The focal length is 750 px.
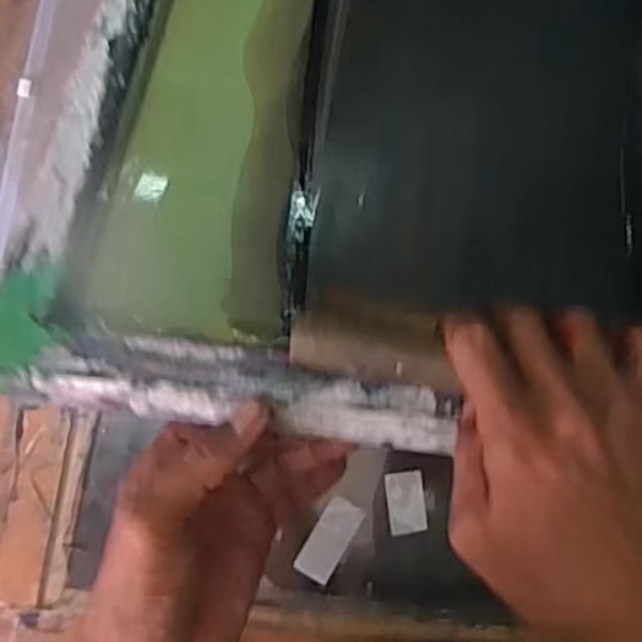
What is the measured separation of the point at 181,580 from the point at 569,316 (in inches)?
7.57

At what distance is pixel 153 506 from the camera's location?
12.42 inches

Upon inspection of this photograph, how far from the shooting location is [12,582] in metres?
0.547

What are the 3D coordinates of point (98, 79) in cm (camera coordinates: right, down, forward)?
(-11.2, -12.6, 40.1)

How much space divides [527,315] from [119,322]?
0.681 ft

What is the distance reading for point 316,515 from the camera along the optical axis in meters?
0.549

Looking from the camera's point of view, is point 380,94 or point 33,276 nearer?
point 33,276

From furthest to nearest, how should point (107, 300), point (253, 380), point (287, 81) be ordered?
point (287, 81) > point (107, 300) > point (253, 380)

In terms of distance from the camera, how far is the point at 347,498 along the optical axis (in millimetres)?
549

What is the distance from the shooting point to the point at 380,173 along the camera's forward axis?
0.437 meters

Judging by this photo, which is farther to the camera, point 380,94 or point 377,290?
point 380,94

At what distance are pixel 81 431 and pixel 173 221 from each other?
201 mm

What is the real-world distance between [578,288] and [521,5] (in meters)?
0.204

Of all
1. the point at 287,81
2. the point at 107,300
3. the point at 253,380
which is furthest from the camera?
the point at 287,81

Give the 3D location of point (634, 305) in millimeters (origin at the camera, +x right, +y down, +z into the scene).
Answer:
(181, -9, 412)

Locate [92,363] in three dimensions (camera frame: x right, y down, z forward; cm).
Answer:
(-9.7, 1.7, 35.3)

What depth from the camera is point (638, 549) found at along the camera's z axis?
0.268 metres

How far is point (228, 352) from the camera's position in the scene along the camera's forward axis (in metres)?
0.355

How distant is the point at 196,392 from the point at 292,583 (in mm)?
247

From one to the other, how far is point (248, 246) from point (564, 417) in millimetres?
201

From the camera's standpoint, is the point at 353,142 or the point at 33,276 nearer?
the point at 33,276

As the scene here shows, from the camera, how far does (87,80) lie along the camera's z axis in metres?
0.399

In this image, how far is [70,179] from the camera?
1.248ft
